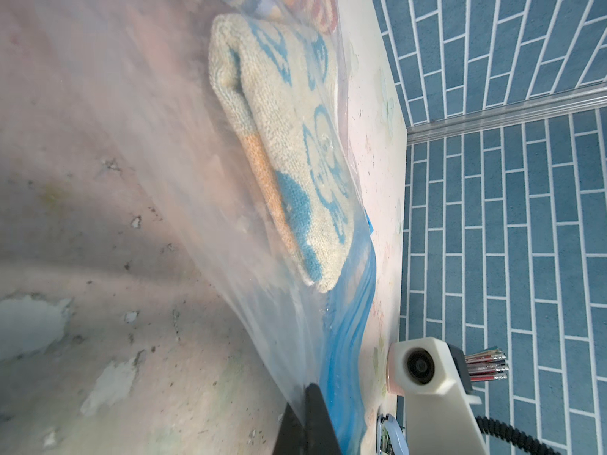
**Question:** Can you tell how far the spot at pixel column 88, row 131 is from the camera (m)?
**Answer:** 0.093

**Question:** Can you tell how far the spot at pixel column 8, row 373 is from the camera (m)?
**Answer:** 0.073

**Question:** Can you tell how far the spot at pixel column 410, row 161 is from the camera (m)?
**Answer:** 0.728

